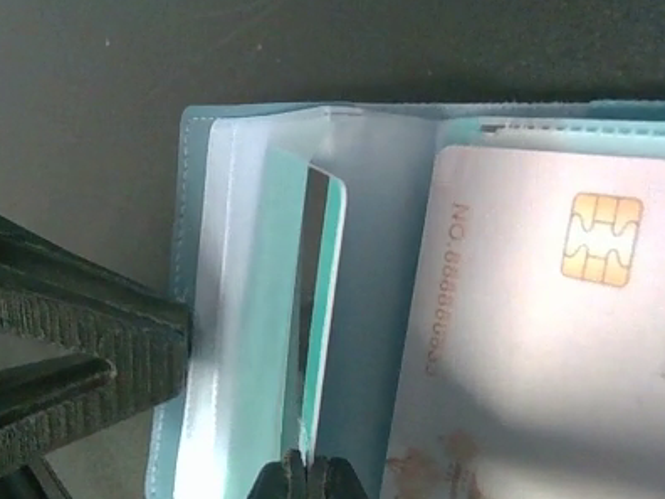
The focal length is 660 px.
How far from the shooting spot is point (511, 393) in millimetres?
92

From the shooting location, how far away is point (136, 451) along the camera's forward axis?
18.0 centimetres

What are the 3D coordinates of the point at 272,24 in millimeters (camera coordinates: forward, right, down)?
(158, -14, -54)

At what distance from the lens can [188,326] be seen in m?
0.147

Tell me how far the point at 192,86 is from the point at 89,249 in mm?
67

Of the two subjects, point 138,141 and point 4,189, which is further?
point 4,189

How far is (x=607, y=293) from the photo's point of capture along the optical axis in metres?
0.085

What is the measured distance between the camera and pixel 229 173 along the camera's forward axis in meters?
0.137

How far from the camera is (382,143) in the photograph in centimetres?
10.6

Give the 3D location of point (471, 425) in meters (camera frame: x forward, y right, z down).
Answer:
(0.096, 0.020, 0.026)

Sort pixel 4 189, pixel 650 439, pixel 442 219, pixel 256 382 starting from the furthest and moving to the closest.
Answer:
1. pixel 4 189
2. pixel 256 382
3. pixel 442 219
4. pixel 650 439

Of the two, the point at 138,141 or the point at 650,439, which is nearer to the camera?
the point at 650,439

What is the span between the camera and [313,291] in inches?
4.33

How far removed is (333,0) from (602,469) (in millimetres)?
108

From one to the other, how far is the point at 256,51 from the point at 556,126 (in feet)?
0.294

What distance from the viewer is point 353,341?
0.342 feet

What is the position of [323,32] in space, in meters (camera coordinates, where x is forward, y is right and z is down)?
(0.147, -0.002, -0.048)

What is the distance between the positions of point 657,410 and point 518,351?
19 millimetres

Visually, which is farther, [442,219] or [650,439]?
[442,219]

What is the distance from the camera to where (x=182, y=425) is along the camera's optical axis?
0.151 metres

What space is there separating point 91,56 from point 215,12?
0.219 feet

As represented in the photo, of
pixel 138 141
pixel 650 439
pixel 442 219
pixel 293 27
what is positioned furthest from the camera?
pixel 138 141

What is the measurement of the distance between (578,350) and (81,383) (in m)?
0.098
